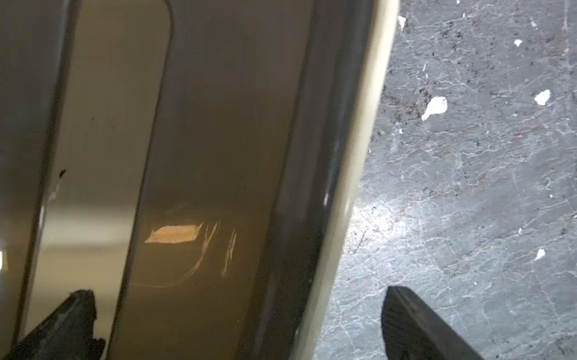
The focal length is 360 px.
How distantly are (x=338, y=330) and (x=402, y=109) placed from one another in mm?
99

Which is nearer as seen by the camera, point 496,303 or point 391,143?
point 391,143

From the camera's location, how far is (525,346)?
0.212 meters

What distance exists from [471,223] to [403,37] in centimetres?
8.9

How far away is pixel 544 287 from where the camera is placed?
0.205m

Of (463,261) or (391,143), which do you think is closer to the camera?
(391,143)

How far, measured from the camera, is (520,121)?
6.94 inches

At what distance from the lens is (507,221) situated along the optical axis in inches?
7.45

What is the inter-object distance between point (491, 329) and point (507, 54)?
125mm

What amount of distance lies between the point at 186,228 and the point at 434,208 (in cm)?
11.2

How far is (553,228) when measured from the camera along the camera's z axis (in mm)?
197

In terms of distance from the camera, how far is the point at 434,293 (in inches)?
7.48

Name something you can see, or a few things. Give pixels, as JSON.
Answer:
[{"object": "dark-brown lid", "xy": [118, 86]}]

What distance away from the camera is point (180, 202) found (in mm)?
143

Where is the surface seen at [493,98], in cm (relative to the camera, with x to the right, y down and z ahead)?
(9.0, -3.6, 17.0)

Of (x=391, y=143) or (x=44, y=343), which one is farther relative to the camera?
(x=391, y=143)

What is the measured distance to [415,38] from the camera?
153 mm

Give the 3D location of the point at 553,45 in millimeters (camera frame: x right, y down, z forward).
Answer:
(118, -58, 170)
